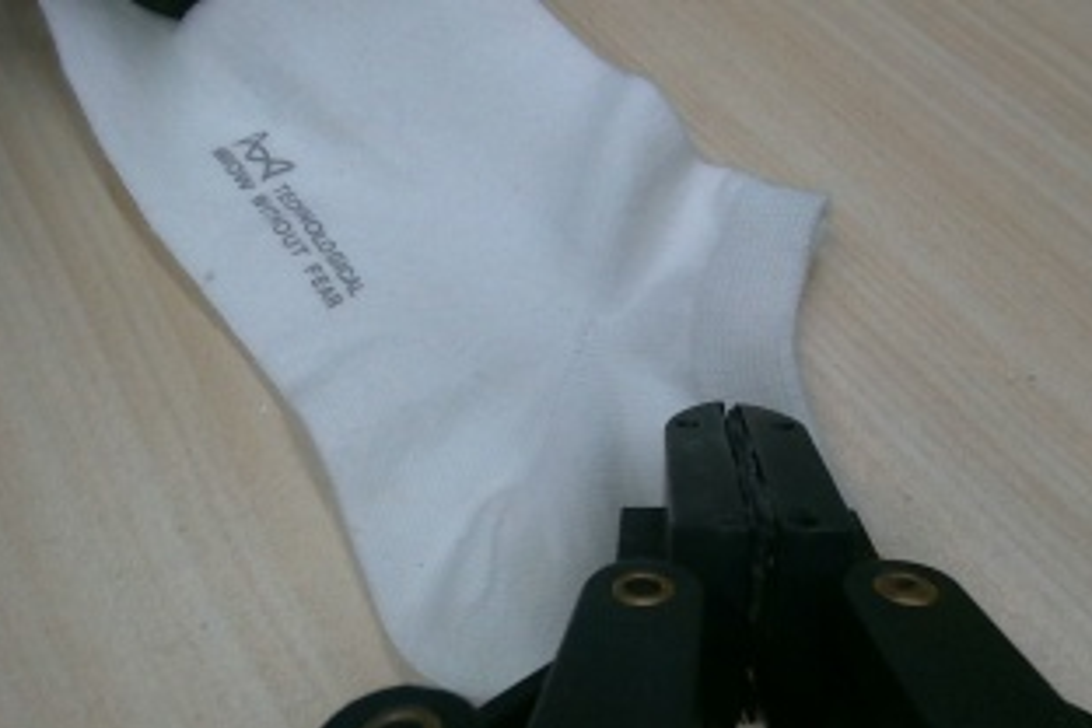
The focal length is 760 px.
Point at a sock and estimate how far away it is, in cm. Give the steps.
Pixel: (498, 281)
Edges: (257, 355), (671, 112)
Size in the image = sqrt((671 - 257)**2 + (355 - 112)**2) = 480 px
True size ~ 7.5 cm
Distance = focal length * true size / size in the image = 760 * 7.5 / 480 = 11.9 cm
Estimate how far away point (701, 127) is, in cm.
14.7
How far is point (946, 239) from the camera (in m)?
0.138
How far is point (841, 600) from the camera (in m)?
0.071
